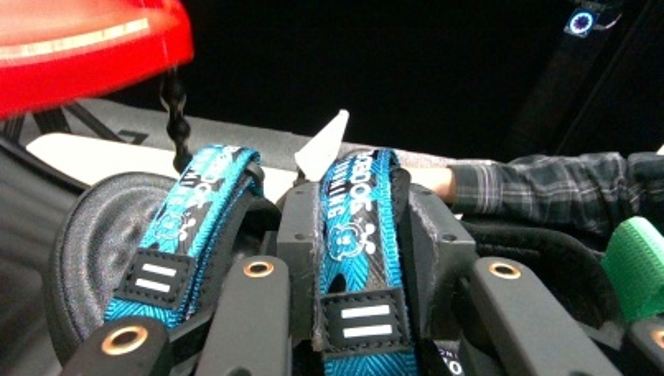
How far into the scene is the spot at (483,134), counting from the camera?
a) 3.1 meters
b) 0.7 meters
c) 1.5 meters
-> c) 1.5 meters
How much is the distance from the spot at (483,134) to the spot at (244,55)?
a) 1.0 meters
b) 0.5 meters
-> a) 1.0 meters
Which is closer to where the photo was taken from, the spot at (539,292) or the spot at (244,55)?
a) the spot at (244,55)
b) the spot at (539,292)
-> b) the spot at (539,292)
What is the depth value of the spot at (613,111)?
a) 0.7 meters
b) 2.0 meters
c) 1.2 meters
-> c) 1.2 meters
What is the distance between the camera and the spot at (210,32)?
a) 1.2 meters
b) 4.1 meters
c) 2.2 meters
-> a) 1.2 meters
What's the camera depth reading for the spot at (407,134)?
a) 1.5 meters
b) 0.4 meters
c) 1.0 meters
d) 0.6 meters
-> a) 1.5 meters
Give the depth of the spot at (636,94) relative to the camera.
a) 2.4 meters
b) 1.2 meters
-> b) 1.2 meters
